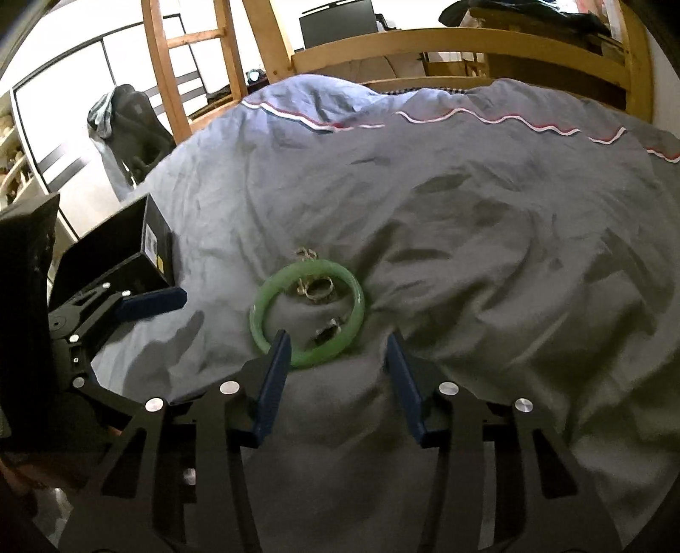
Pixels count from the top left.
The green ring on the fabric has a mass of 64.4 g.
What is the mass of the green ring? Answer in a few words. 64.4 g
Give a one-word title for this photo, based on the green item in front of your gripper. Bangle
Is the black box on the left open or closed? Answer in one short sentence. The black box is open.
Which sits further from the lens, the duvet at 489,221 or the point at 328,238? The point at 328,238.
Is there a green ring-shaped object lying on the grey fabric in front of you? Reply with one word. Yes
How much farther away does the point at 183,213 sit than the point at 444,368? Approximately 18.7 cm.
